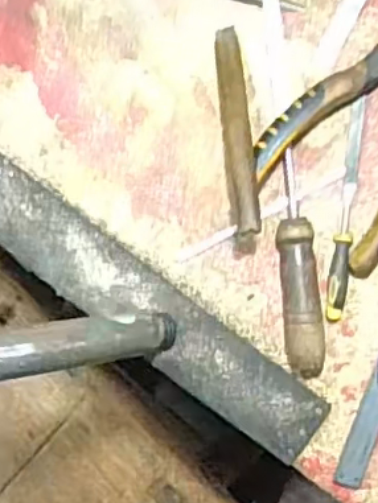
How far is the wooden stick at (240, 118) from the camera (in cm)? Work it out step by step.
Edges: (226, 27), (247, 234)
Actual size across the line of sight ≈ 11.0 cm
Size in pixels = sqrt((247 - 226)^2 + (234 - 27)^2) = 208 px
Focal length ≈ 750 px
Depth = focal length * actual size / size in pixels = 750 * 11.0 / 208 = 39.7 cm
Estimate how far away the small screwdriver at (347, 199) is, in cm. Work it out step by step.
Edges: (355, 102), (333, 321)
Actual size across the line of sight ≈ 12.0 cm
Size in pixels = sqrt((355 - 333)^2 + (321 - 102)^2) = 220 px
Depth = focal length * actual size / size in pixels = 750 * 12.0 / 220 = 40.9 cm
